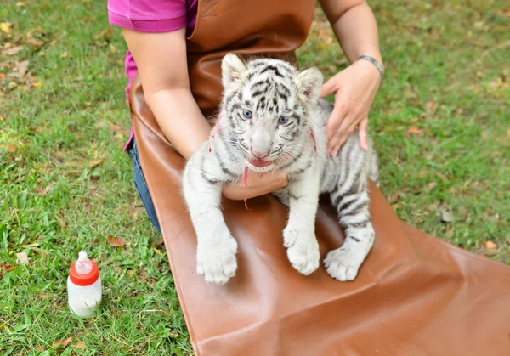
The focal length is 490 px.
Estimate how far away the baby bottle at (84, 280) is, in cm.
234.0
